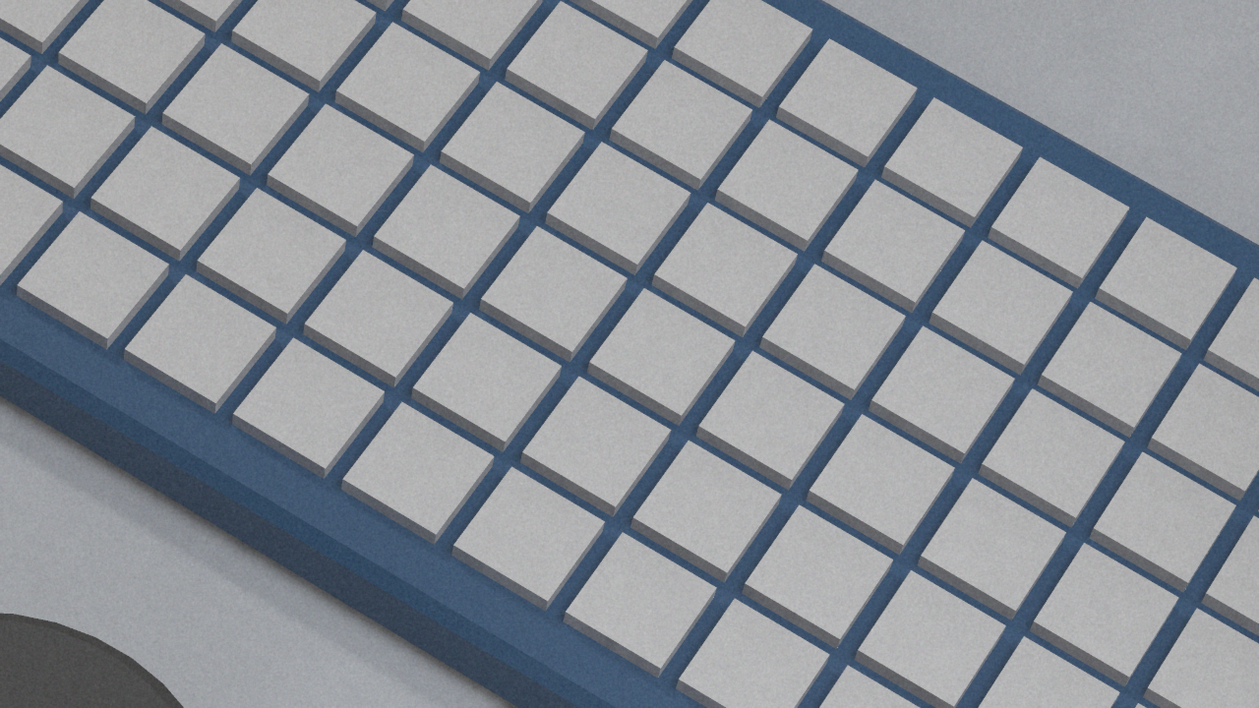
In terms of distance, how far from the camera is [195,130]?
0.68 m

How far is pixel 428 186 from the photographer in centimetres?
68.0

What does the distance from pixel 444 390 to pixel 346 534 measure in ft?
0.09

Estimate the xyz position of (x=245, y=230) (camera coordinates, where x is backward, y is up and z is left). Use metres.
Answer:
(-0.672, 0.018, 0.057)

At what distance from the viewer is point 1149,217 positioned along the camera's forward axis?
0.70 meters

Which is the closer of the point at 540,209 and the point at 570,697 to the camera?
the point at 570,697

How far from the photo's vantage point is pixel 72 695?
20.72 inches

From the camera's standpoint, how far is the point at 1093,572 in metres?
0.66

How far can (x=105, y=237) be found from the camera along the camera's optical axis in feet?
2.19

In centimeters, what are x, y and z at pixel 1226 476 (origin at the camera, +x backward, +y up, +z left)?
(-67.2, -1.8, -8.9)

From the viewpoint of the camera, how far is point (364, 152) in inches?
26.85

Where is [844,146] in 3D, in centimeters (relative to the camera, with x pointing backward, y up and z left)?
(-69.5, 3.2, -3.3)

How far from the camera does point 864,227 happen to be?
68.7 cm

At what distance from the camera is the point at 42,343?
2.167ft

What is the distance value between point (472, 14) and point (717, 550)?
10.0cm

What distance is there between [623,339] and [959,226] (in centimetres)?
5.9

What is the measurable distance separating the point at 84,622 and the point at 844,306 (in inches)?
4.86

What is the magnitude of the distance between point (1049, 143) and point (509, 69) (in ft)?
0.28
